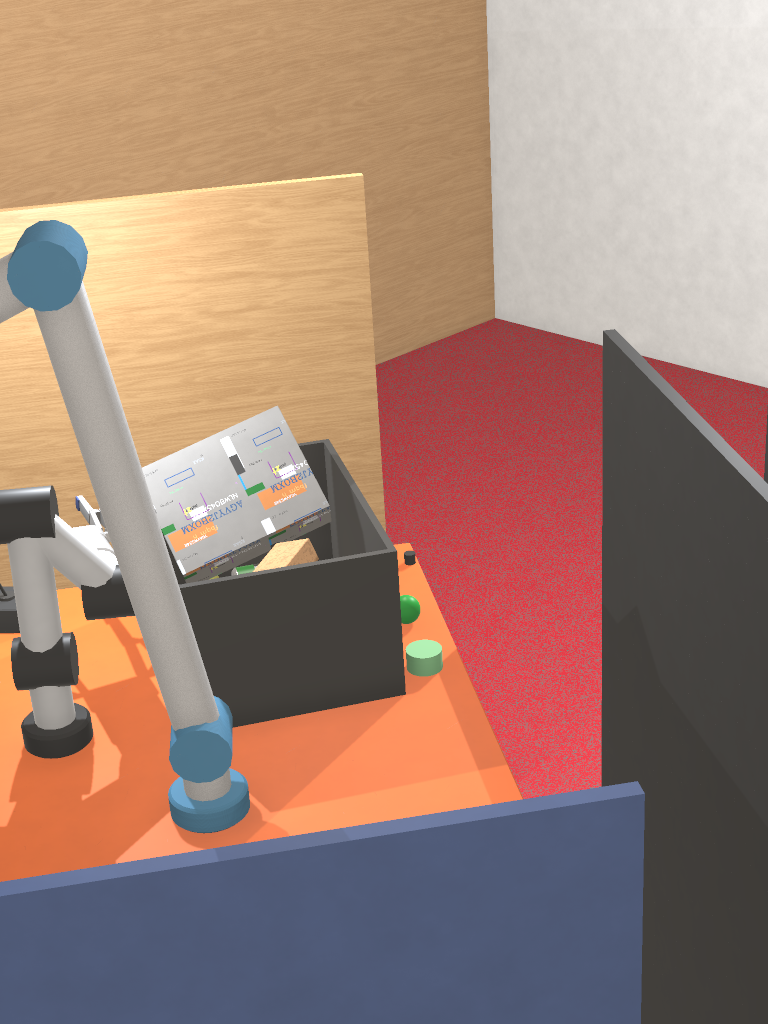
**Which is farther from the spot the photo was taken from, the ball at x=409, y=609 or the spot at pixel x=433, y=267?
A) the ball at x=409, y=609
B) the spot at pixel x=433, y=267**
B)

**How far from the camera would you say the cylinder at x=424, y=658 is?
A) 4.7 metres
B) 1.0 metres
C) 2.2 metres
D) 0.5 metres**
C)

**Need depth of the box at x=235, y=496 from the camera.
A) 1.3 metres
B) 0.5 metres
C) 2.2 metres
D) 0.8 metres**
C)

**What's the depth of the spot at pixel x=363, y=489 in this frame?
A) 2.8 metres
B) 5.4 metres**
A)

